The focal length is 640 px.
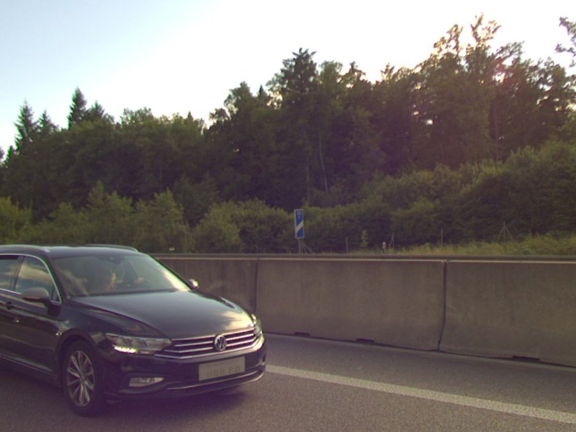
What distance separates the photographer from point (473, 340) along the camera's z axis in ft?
26.4

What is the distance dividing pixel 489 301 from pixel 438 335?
81 centimetres

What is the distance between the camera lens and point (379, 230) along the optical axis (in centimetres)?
4467

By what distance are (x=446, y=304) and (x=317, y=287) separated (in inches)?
85.1

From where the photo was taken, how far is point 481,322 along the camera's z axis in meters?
8.04

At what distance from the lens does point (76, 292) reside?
7356 mm

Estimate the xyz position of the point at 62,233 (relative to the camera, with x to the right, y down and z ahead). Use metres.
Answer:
(-20.21, 1.62, 57.55)

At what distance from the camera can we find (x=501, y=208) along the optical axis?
39.2m

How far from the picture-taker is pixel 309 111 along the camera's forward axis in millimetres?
79128

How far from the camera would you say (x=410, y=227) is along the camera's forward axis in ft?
136

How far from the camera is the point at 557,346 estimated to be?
289 inches

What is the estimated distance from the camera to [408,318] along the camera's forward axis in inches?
344

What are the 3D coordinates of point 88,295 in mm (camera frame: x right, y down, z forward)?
(-2270, 879, 7271)

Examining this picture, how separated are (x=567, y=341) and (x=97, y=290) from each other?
5.48 metres

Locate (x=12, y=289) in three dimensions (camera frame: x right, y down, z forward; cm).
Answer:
(-260, 68, 605)

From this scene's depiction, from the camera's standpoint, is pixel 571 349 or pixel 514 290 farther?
pixel 514 290

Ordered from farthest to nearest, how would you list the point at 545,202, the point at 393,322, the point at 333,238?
the point at 333,238 → the point at 545,202 → the point at 393,322

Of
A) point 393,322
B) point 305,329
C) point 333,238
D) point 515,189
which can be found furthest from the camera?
point 333,238

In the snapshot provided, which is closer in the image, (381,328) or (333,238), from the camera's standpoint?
(381,328)

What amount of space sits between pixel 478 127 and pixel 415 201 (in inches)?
1347

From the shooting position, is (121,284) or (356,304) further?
(356,304)

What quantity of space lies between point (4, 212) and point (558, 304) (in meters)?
67.0

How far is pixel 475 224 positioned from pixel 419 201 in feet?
17.6
